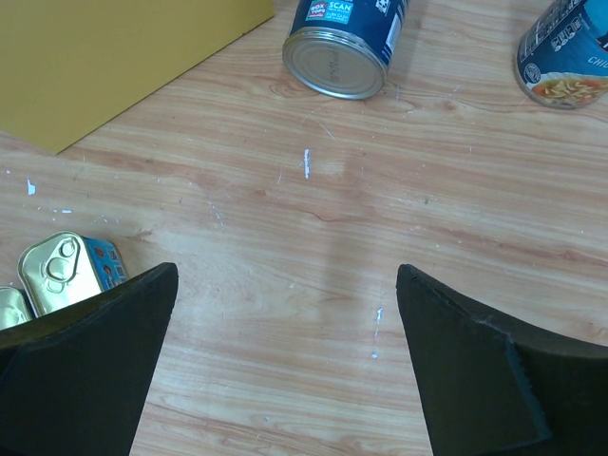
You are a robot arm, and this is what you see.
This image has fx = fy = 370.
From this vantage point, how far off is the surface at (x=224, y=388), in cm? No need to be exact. 30 cm
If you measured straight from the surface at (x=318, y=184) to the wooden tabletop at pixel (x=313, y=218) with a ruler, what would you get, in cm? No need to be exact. 3 cm
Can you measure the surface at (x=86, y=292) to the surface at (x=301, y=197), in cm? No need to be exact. 18 cm
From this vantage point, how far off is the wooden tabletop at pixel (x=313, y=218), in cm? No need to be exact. 32 cm
